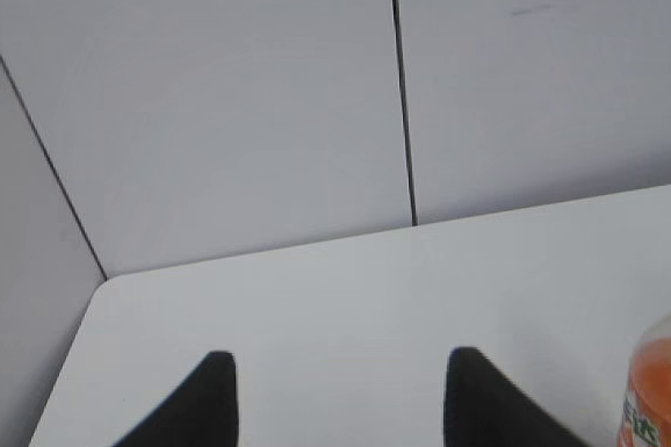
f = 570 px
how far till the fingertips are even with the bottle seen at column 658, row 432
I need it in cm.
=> 12.6 cm
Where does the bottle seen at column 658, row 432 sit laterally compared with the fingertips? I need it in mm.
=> Right 157 mm
